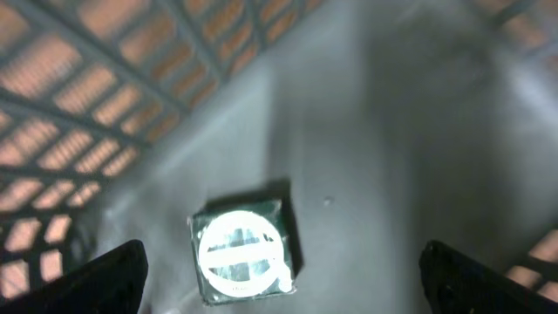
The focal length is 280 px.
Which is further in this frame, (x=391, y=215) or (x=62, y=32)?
(x=391, y=215)

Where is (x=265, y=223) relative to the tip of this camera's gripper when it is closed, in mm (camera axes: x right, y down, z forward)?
(-9, 8, 85)

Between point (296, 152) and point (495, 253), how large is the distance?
0.164m

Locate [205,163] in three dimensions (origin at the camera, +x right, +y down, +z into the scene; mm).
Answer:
(-57, 5, 213)

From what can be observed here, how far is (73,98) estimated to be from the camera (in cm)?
12.1

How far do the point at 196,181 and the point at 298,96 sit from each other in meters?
0.100

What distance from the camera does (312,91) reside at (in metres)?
0.215

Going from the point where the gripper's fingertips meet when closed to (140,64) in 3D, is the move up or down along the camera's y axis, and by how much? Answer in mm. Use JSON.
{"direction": "up", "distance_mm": 77}

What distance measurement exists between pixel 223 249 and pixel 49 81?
4.93 inches

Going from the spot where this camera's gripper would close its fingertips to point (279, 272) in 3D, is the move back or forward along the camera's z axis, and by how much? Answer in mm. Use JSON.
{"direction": "forward", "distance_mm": 83}

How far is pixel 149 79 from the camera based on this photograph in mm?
145

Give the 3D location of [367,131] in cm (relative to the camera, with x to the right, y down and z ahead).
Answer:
(6.5, -2.0, 21.4)

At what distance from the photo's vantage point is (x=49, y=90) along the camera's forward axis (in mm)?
110

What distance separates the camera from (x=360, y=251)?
0.682 ft

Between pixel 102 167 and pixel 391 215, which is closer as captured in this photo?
pixel 102 167

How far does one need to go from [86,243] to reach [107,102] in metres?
0.126

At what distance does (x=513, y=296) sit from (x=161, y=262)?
8.26 inches

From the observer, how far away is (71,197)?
179 mm

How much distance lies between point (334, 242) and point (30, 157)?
186 millimetres

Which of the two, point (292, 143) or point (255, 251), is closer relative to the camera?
point (255, 251)

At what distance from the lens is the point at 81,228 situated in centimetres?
20.0

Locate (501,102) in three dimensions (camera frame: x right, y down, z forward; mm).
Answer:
(169, -42, 214)

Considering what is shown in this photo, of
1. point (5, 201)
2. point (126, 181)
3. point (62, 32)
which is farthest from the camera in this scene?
point (126, 181)

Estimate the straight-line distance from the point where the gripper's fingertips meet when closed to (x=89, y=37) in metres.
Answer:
0.105

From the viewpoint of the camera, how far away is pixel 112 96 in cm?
13.7

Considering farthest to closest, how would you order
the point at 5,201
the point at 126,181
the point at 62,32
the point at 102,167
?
1. the point at 126,181
2. the point at 102,167
3. the point at 5,201
4. the point at 62,32

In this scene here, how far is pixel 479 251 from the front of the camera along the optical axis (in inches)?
8.09
